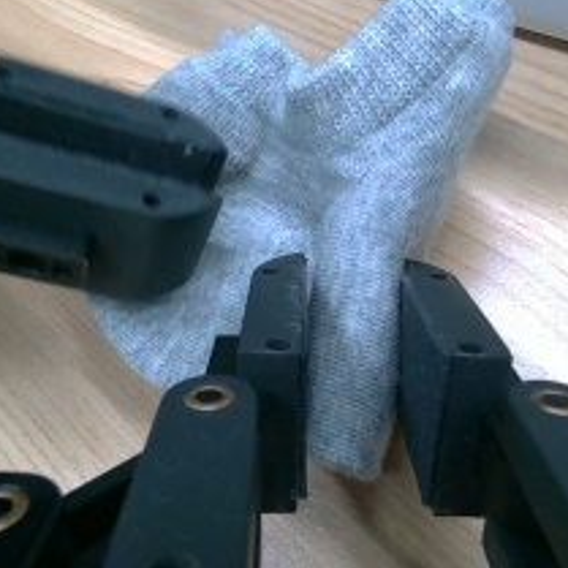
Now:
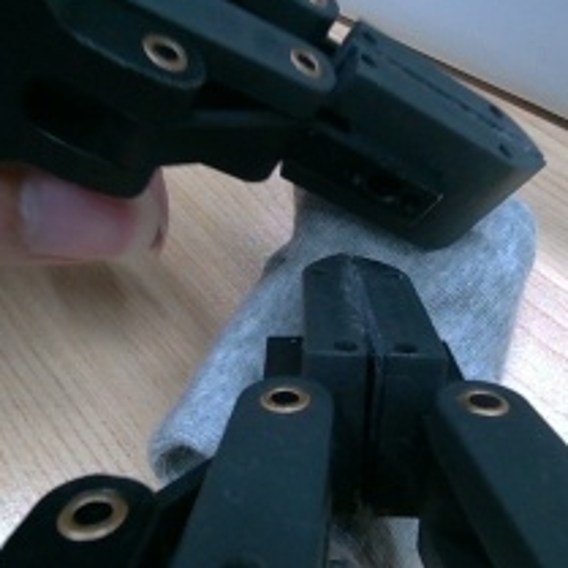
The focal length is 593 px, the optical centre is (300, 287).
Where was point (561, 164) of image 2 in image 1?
hidden
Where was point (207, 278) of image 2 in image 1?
hidden
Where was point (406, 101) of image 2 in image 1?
moved
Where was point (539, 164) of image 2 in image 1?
moved
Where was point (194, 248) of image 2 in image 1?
hidden
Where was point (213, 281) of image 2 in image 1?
hidden
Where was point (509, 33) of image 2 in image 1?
out of view
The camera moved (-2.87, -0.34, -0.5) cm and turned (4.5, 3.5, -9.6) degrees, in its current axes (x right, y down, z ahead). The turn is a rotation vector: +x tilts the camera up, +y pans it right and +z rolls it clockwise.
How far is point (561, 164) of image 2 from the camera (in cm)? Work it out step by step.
In image 1: hidden, so can't triangulate
Depth by eye ≈ 16.2 cm
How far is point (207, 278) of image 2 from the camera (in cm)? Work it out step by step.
In image 1: hidden, so can't triangulate
Depth by eye ≈ 14.6 cm
